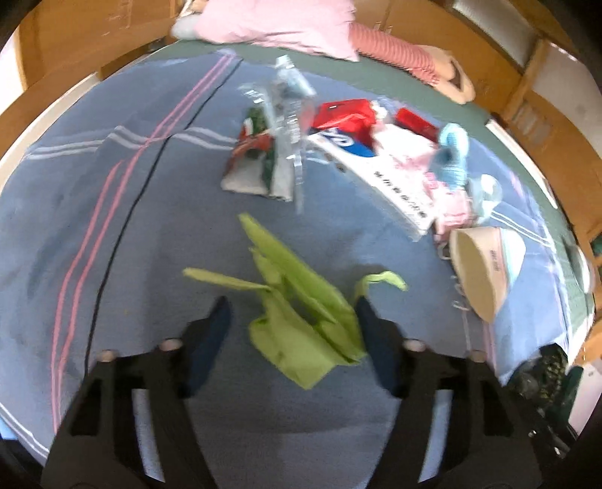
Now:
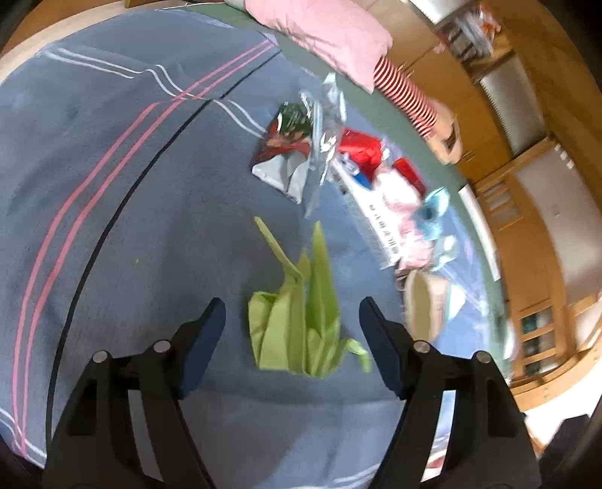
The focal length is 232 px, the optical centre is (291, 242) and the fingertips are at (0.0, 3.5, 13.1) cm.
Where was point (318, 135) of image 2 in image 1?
[272, 121]
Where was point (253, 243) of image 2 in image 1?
[239, 261]
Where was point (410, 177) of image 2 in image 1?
[416, 126]
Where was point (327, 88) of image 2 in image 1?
[279, 70]
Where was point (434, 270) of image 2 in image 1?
[481, 221]
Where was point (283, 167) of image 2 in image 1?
[263, 170]
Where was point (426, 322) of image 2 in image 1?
[486, 287]
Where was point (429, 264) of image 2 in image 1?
[471, 216]
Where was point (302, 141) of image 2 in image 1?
[261, 135]
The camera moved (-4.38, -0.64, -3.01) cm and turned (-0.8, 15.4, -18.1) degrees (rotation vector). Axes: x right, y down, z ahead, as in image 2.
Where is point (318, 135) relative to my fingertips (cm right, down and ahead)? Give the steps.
Same point in image 1: (272, 121)
Lens distortion: noticeable, but triangulation still works here
With the camera's turn undone = (272, 121) rotated by (0.8, -15.4, 18.1) degrees = (249, 102)
Shift in x = 249 - 318 = -69 px
Pixels from centre = 249 - 291 = -42 px
Depth = (focal length × move right - pixels from centre × move ahead) / shift = (232 × (-4.38) - (-42) × (-3.01)) / (-69) = (-1016.16 - 126.42) / (-69) = -1142.58 / (-69) = 16.6 cm
Right of the camera ≈ 2.1 cm
Down from the camera ≈ -8.3 cm
From the fingertips = (right, down, depth) - fingertips = (2.1, -8.3, 16.6) - (0.0, 3.5, 13.1) = (2.1, -11.8, 3.5) cm
Would the fingertips close on that exact spot? no
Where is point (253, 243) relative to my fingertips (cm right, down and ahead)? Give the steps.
Same point in image 1: (239, 261)
Lens distortion: small
With the camera's turn undone = (239, 261) rotated by (0.8, -15.4, 18.1) degrees = (165, 230)
Shift in x = 165 - 253 = -88 px
Pixels from centre = 165 - 291 = -126 px
Depth = (focal length × move right - pixels from centre × move ahead) / shift = (232 × (-4.38) - (-126) × (-3.01)) / (-88) = (-1016.16 - 379.26) / (-88) = -1395.42 / (-88) = 15.9 cm
Right of the camera = (x - centre x) × depth / focal length = (253 - 291) × 15.9 / 232 = -2.6 cm
Down from the camera = (y - centre y) × depth / focal length = (243 - 242) × 15.9 / 232 = 0.1 cm
From the fingertips = (right, down, depth) - fingertips = (-2.6, 0.1, 15.9) - (0.0, 3.5, 13.1) = (-2.6, -3.4, 2.8) cm
Would the fingertips close on that exact spot? no
